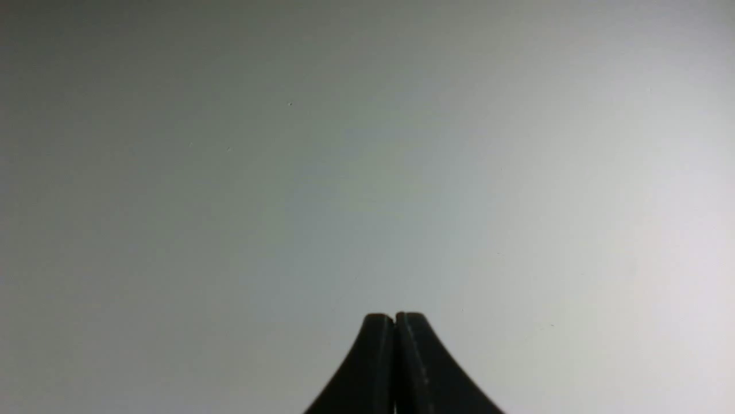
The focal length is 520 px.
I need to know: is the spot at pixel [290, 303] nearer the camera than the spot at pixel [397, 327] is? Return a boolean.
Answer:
false
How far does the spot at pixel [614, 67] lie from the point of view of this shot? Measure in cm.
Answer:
approximately 87.2cm
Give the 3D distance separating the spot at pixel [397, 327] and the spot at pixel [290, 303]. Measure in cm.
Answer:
approximately 75.2cm
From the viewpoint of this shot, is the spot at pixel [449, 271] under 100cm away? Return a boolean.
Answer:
true
